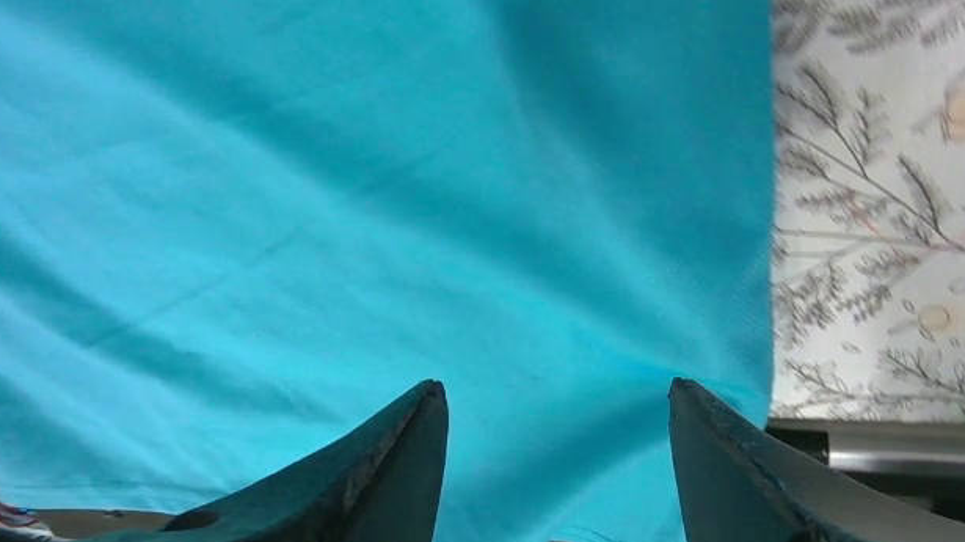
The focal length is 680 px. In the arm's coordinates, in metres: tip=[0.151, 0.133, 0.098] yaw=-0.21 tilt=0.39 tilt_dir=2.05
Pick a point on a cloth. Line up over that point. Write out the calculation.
Cloth: at (311, 164)
Where the gripper would land: (628, 217)
Gap right in the picture: about -0.118 m
Gap up in the picture: about 0.007 m
Picture right, in the arm's axes = (cos(yaw), sin(yaw)) = (cos(-0.21), sin(-0.21)) = (0.978, -0.208)
Picture up, in the arm's axes = (-sin(yaw), cos(yaw)) = (0.208, 0.978)
Move = gap right * picture right + gap up * picture up = -0.118 * (0.978, -0.208) + 0.007 * (0.208, 0.978) = (-0.114, 0.031) m
New position = tip + move = (0.151, 0.133) + (-0.114, 0.031) = (0.037, 0.164) m
Distance to move = sqrt((-0.114)^2 + 0.031^2) = 0.118 m
Lined up before the move (within 0.02 m)? 0.118 >= 0.02, so no
